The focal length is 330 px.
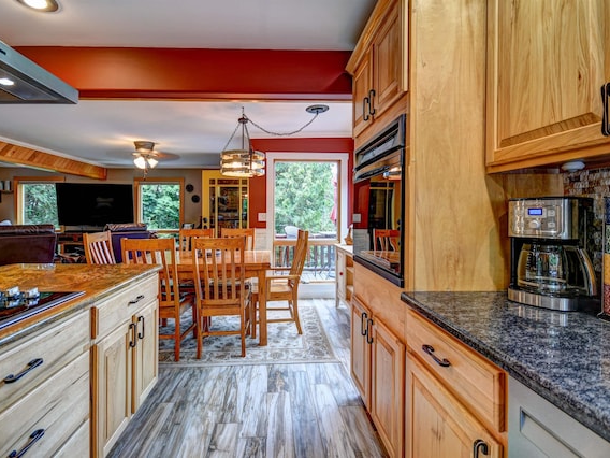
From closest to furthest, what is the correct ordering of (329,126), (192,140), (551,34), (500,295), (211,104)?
(551,34) → (500,295) → (211,104) → (329,126) → (192,140)

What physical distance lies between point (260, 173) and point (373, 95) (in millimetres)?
2179

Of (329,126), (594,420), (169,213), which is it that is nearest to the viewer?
(594,420)

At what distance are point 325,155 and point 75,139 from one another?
12.9 ft

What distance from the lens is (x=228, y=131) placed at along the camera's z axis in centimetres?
468

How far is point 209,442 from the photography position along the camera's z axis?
1.80 m

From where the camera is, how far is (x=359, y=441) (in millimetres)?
1812

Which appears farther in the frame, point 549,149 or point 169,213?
point 169,213

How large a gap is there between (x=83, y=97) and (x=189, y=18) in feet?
3.50

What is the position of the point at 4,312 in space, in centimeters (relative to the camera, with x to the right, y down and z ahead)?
(-99, 27, 108)

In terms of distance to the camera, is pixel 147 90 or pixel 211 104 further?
pixel 211 104

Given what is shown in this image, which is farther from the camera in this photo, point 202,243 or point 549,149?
point 202,243

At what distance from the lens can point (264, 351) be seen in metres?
2.98

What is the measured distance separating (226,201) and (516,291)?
247 inches

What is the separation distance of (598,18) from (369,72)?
3.60ft

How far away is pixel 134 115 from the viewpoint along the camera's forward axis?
13.1ft

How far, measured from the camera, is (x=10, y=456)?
36.6 inches

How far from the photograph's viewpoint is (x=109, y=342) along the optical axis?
1516 mm

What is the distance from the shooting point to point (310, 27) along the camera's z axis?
211cm

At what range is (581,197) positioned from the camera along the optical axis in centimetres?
122

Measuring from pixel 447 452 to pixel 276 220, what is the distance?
4492mm

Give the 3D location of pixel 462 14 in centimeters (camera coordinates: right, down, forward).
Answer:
(66, -90, 139)

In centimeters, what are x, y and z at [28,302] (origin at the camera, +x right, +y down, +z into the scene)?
(-100, 27, 119)
